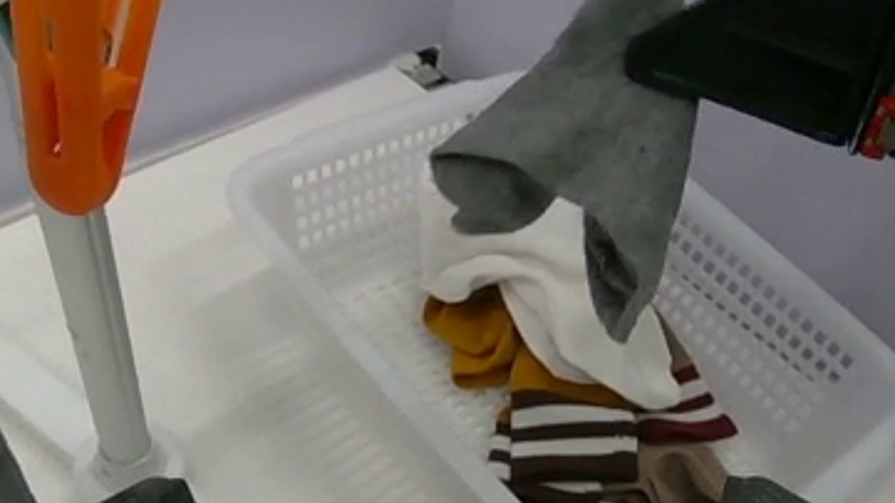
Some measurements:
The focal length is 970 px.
**In a nearest-first ordering of the orange clip seen at (90,16) and the white sock seen at (561,288) by distance from the camera, would placing the white sock seen at (561,288) second be wrong or correct?**
Correct.

**Which half, top or bottom, does the orange clip seen at (90,16) occupy after the frame is given a three-quarter turn anticlockwise?**
Top.

**Suppose someone insists the orange clip seen at (90,16) is not closer to the camera than the brown striped sock seen at (573,457). Are they wrong or right?**
Wrong.

**Would pushing the orange clip seen at (90,16) toward the white sock seen at (561,288) send it rightward in this image?**
Yes.

**If you slide a card upward over the picture from the bottom, which of the white sock seen at (561,288) or the brown striped sock seen at (573,457) disappears sooner?**
The brown striped sock.

**As the wrist camera sees it, which direction, right or left, brings the gripper toward contact with the white sock seen at (561,288)?**
Right.

